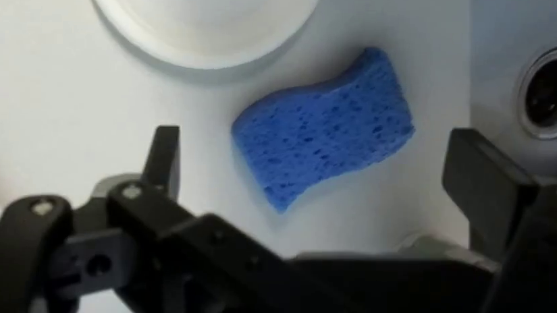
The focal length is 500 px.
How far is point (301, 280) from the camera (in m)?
0.08
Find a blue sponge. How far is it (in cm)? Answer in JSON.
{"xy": [323, 128], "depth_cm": 32.0}
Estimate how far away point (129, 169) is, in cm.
31.6
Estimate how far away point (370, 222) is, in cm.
37.4
